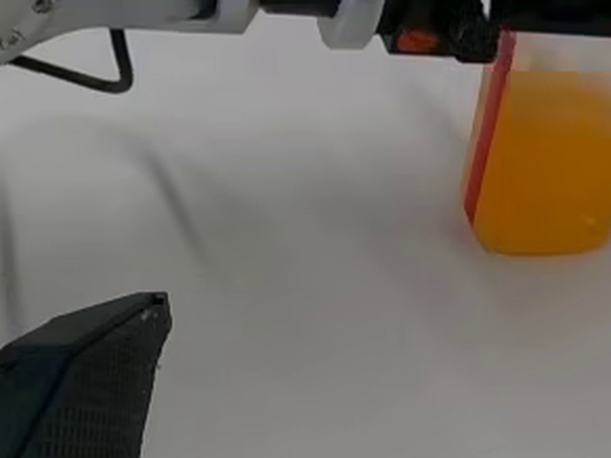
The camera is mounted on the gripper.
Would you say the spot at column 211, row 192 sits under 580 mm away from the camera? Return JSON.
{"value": true}
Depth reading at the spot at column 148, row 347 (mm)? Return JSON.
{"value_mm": 97}
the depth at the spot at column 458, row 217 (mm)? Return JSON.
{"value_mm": 329}
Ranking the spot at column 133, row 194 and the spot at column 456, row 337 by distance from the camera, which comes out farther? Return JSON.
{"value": "spot at column 133, row 194"}
